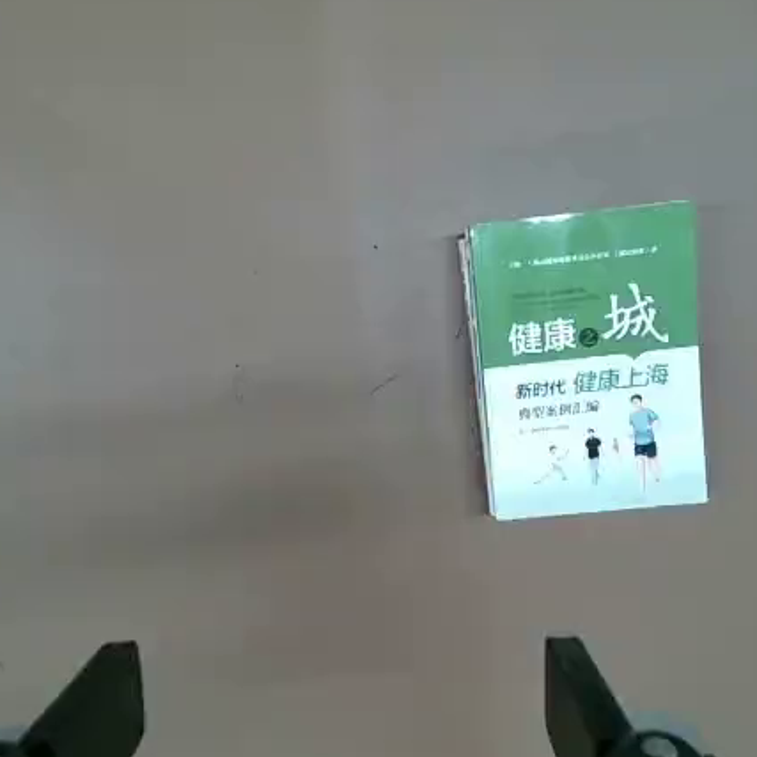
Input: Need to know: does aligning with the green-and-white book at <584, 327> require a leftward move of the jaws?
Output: Nope.
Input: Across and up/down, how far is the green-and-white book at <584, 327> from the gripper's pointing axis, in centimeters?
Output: Right 16.2cm; up 6.8cm.
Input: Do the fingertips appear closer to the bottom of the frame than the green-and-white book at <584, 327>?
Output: Yep.
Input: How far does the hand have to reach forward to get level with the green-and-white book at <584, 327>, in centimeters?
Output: 39.4cm.
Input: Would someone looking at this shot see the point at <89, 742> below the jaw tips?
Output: Yep.
